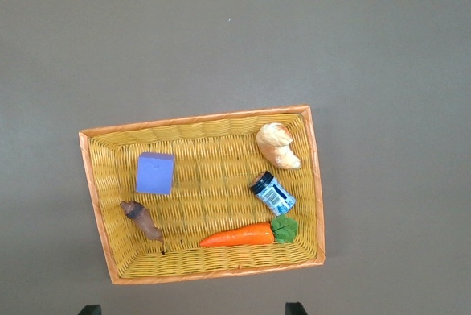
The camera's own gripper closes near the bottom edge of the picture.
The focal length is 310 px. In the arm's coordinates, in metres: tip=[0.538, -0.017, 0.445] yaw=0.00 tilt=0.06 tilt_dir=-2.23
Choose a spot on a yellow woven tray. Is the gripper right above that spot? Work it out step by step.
Yellow woven tray: at (210, 201)
Going straight down, the gripper lands at: (216, 188)
Offset right in the picture ≈ -0.011 m
Offset up in the picture ≈ -0.025 m
Picture right, in the arm's axes = (cos(yaw), sin(yaw)) = (cos(0.00), sin(0.00)) = (1.000, 0.000)
Picture up, in the arm's axes = (-sin(yaw), cos(yaw)) = (0.000, 1.000)
Move = offset right × picture right + offset up × picture up = -0.011 × (1.000, 0.000) + (-0.025) × (0.000, 1.000) = (-0.011, -0.025) m
New position = tip + move = (0.538, -0.017) + (-0.011, -0.025) = (0.527, -0.042) m
Length of the move = √((-0.011)² + (-0.025)²) = 0.027 m
Lined up (within 0.02 m)? 0.027 ≥ 0.02, so no
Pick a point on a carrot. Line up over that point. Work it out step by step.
Carrot: at (254, 234)
Going straight down, the gripper lands at: (216, 188)
Offset right in the picture ≈ 0.071 m
Offset up in the picture ≈ -0.083 m
Picture right, in the arm's axes = (cos(yaw), sin(yaw)) = (cos(0.00), sin(0.00)) = (1.000, 0.000)
Picture up, in the arm's axes = (-sin(yaw), cos(yaw)) = (0.000, 1.000)
Move = offset right × picture right + offset up × picture up = 0.071 × (1.000, 0.000) + (-0.083) × (0.000, 1.000) = (0.071, -0.083) m
New position = tip + move = (0.538, -0.017) + (0.071, -0.083) = (0.609, -0.100) m
Length of the move = √(0.071² + (-0.083)²) = 0.109 m
Lined up before moving (within 0.02 m)? 0.109 ≥ 0.02, so no
